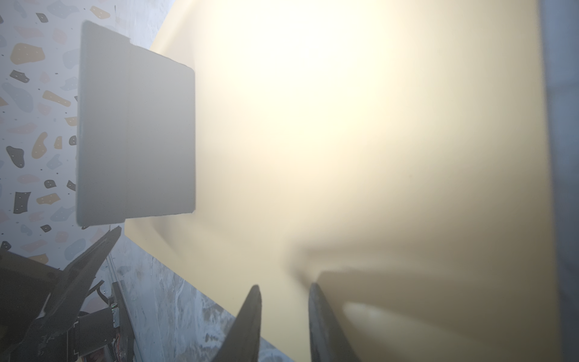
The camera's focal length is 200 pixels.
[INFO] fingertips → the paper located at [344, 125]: 7.6 centimetres
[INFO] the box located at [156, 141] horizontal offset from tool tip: left: 10.3 centimetres
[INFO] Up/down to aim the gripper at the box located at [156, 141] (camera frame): up
